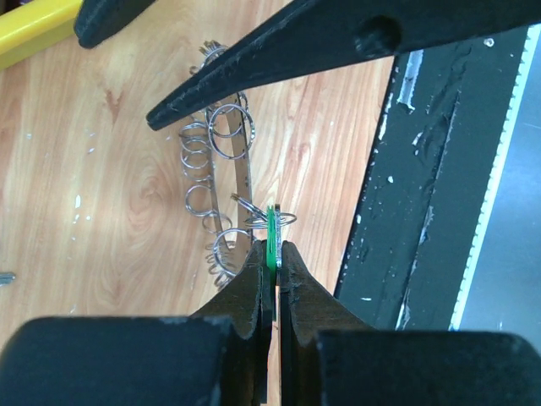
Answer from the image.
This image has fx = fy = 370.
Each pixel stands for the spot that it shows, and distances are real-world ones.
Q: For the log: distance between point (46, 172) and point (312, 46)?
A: 24.4 cm.
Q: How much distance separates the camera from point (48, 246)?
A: 26.2 cm.
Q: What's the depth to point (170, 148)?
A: 27.3 cm.
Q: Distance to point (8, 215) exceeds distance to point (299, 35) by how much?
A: 17.7 cm.
